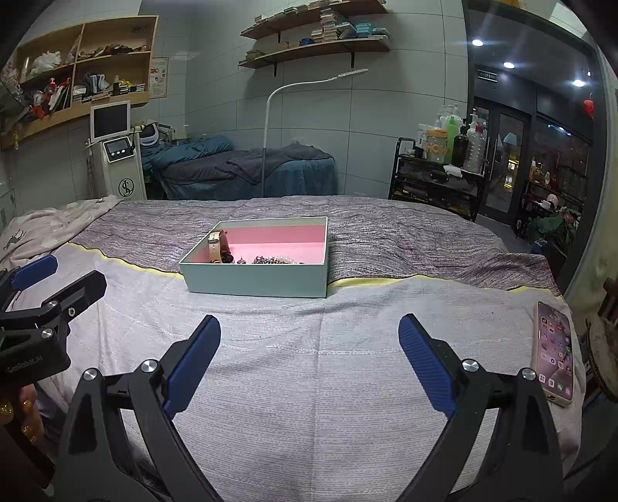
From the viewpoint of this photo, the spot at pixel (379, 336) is 0.226 m away.
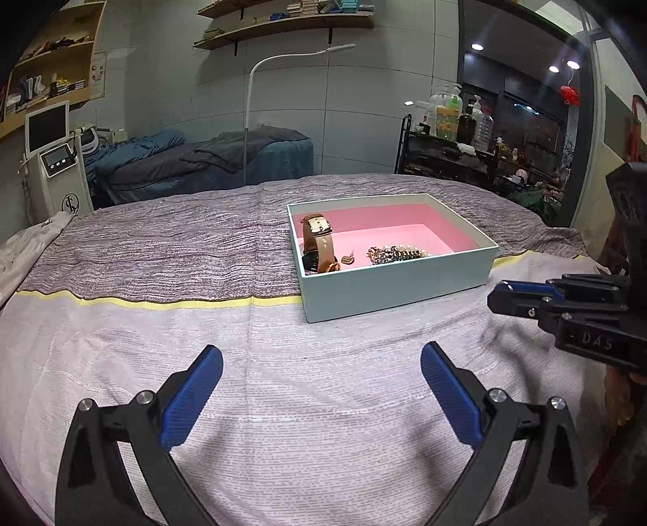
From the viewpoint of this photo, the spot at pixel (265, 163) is 0.922 m away.
